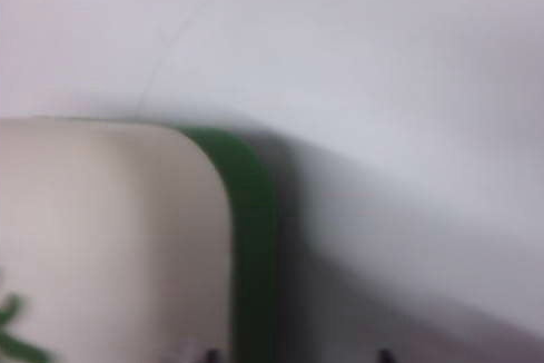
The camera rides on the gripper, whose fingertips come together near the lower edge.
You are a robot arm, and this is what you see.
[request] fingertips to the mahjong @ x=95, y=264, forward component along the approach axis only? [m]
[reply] 0.01 m
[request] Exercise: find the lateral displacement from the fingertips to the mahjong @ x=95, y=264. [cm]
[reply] left: 4 cm
